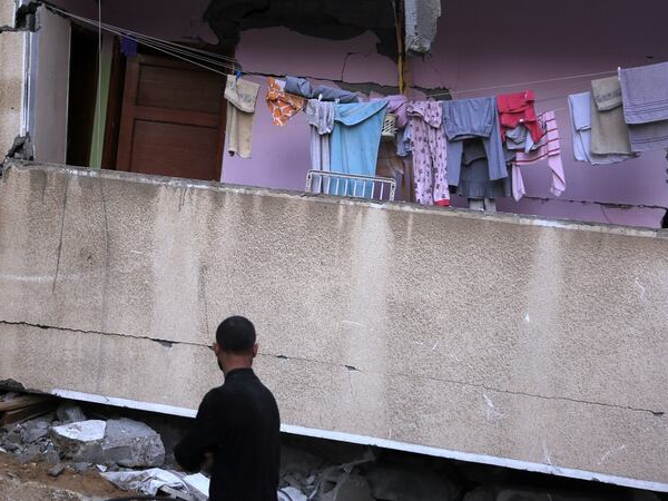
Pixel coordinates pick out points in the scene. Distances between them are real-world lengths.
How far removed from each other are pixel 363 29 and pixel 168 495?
4160mm

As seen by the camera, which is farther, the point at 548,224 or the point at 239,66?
the point at 239,66

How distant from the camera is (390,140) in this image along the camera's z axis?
598cm

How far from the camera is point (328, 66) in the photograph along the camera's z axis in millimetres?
6899

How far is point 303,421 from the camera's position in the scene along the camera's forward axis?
205 inches

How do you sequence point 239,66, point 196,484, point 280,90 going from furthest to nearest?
point 239,66
point 280,90
point 196,484

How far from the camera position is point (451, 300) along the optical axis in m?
5.07

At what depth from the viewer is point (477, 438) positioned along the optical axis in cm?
509

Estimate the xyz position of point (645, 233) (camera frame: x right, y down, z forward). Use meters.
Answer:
(1.90, -0.11, 4.94)

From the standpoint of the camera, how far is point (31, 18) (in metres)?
5.53

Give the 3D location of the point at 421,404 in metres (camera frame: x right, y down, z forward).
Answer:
(0.55, 0.98, 5.10)

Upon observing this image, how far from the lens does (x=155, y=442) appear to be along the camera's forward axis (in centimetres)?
525

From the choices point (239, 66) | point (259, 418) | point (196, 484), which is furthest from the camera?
point (239, 66)

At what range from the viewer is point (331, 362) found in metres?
5.16

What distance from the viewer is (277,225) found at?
5157 mm

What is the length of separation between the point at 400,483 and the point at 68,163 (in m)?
4.04

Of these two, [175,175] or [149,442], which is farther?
[175,175]

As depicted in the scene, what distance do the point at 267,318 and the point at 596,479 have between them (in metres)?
2.28

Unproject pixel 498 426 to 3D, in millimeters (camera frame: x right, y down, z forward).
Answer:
(1032, 1109, 5065)

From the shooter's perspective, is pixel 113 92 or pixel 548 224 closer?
pixel 548 224

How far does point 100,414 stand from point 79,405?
0.16 metres

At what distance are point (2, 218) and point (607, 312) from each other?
3990 millimetres

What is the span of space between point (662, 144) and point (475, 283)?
1621 millimetres
